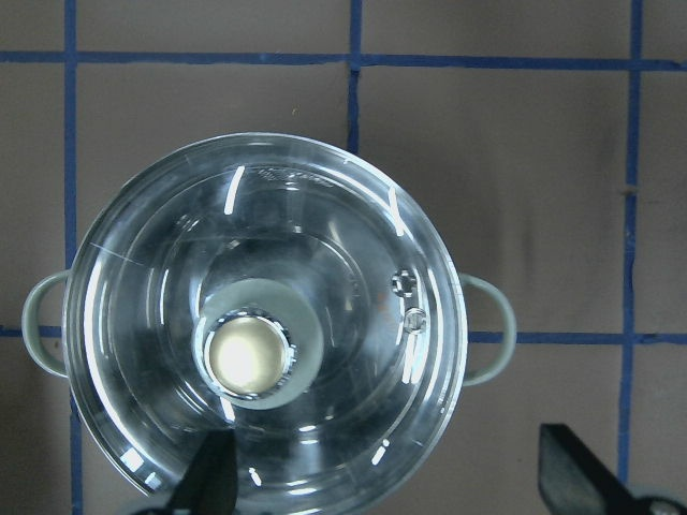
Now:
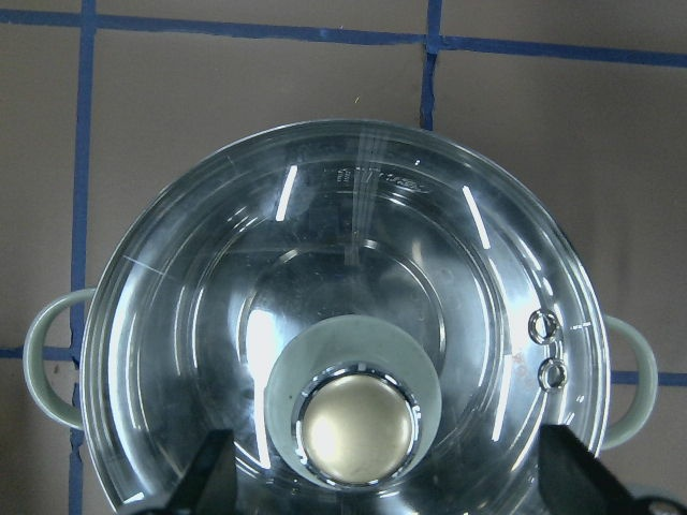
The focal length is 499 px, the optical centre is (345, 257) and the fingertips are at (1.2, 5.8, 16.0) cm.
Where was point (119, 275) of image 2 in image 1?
[89, 258]
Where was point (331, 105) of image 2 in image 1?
[273, 116]
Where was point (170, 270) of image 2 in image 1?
[132, 254]
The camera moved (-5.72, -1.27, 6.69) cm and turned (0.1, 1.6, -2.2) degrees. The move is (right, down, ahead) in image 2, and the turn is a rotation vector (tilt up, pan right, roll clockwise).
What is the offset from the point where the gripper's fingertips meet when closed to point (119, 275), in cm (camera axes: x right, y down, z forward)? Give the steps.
Same point in image 1: (89, 258)
Lens distortion: small
With the camera's turn undone = (89, 258) rotated by (-0.1, -1.6, 2.2) degrees = (71, 249)
Shift in x = 71 - 119 = -48 px
Pixels from centre = 71 - 345 = -274 px
Depth = (focal length * move right - pixels from centre * move ahead) / shift = (499 * (-5.72) - (-274) * 6.69) / (-48) = (-2854.28 - (-1833.06)) / (-48) = -1021.22 / (-48) = 21.3 cm
Right of the camera = (x - centre x) * depth / focal length = (119 - 345) * 21.3 / 499 = -9.6 cm
Down from the camera = (y - centre y) * depth / focal length = (275 - 257) * 21.3 / 499 = 0.8 cm
Offset = (right, down, depth) - fingertips = (-9.6, 0.8, 21.3) - (1.2, 5.8, 16.0) = (-10.8, -5.0, 5.3) cm
Would closing now pinch that exact spot? no
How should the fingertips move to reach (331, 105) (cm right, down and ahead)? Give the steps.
Same point in image 1: (273, 116)
Lens distortion: small
With the camera's turn undone = (273, 116) rotated by (-0.1, -1.6, 2.2) degrees = (264, 113)
Shift in x = 264 - 331 = -67 px
Pixels from centre = 264 - 345 = -81 px
Depth = (focal length * move right - pixels from centre * move ahead) / shift = (499 * (-5.72) - (-81) * 6.69) / (-67) = (-2854.28 - (-541.89)) / (-67) = -2312.39 / (-67) = 34.5 cm
Right of the camera = (x - centre x) * depth / focal length = (331 - 345) * 34.5 / 499 = -1.0 cm
Down from the camera = (y - centre y) * depth / focal length = (105 - 257) * 34.5 / 499 = -10.5 cm
Offset = (right, down, depth) - fingertips = (-1.0, -10.5, 34.5) - (1.2, 5.8, 16.0) = (-2.2, -16.3, 18.5) cm
Would closing now pinch that exact spot? no
